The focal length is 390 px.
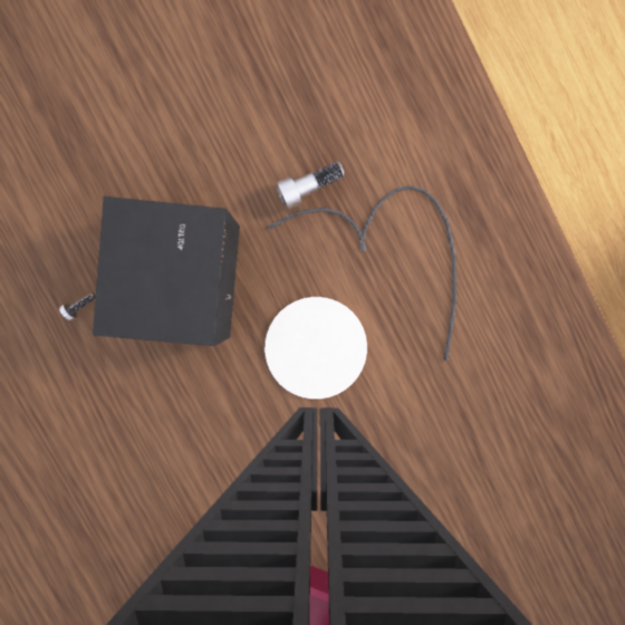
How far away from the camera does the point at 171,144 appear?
1.114 feet

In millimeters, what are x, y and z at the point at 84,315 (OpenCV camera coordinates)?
(-201, 2, 341)

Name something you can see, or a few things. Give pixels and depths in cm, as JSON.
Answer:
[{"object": "bolt", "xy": [307, 184], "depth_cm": 32.5}, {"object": "coaster", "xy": [316, 347], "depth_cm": 34.5}, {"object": "box", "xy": [165, 271], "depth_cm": 27.8}]

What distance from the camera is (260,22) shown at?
1.113 feet

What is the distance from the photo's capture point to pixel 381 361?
35.1 cm

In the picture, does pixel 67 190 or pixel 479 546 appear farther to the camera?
pixel 479 546

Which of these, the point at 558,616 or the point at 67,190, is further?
the point at 558,616

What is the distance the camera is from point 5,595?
0.35 m

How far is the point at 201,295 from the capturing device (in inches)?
11.00

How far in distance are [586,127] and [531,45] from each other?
271 millimetres

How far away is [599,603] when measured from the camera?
0.36 metres

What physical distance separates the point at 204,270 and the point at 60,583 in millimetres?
318

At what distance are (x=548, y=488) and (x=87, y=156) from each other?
1.682 ft

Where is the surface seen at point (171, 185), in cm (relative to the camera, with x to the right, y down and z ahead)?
(-12.4, -11.1, 34.1)

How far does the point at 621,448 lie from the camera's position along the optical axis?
1.186 ft

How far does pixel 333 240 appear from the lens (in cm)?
34.7

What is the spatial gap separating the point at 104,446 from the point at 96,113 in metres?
0.29
